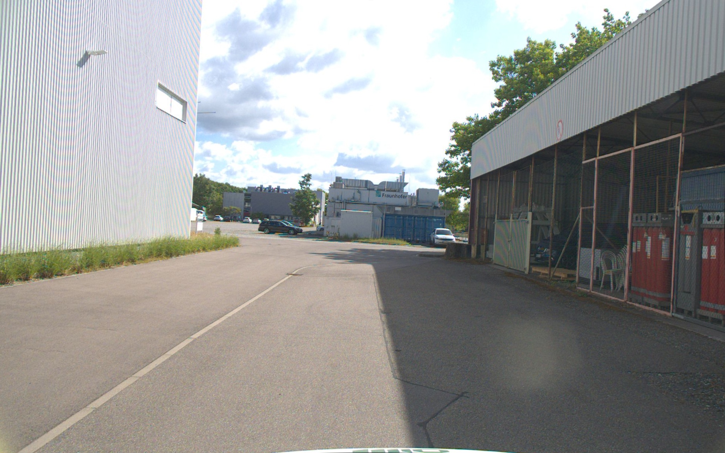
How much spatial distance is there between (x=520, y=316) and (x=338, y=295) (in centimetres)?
425

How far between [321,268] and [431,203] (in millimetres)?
45454

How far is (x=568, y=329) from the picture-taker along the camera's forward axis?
9502 millimetres

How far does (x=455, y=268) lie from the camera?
22.6 meters

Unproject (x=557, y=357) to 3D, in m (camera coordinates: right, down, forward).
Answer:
(2.27, 1.54, 7.31)

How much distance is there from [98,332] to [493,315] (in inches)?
255

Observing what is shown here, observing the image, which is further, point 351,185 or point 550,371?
point 351,185

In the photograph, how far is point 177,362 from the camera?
669 centimetres

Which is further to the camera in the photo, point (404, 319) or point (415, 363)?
point (404, 319)

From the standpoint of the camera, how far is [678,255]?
11.1m

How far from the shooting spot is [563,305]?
1276 cm

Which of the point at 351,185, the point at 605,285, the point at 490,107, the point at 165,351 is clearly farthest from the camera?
the point at 351,185

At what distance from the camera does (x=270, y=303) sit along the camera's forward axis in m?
11.8

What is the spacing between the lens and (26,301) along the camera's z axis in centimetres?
978

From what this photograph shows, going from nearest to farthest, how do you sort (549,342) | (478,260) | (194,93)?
(549,342) → (478,260) → (194,93)

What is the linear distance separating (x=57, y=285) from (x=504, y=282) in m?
11.7

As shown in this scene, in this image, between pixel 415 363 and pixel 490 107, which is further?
pixel 490 107

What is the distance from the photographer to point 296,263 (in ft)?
76.2

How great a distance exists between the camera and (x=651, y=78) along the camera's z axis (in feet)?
38.4

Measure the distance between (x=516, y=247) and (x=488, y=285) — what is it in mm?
6708

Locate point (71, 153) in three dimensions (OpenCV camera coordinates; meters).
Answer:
(-8.91, -1.98, 18.33)

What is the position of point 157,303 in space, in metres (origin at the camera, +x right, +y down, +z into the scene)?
(-3.70, 1.35, 10.70)

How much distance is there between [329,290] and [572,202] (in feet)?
67.9
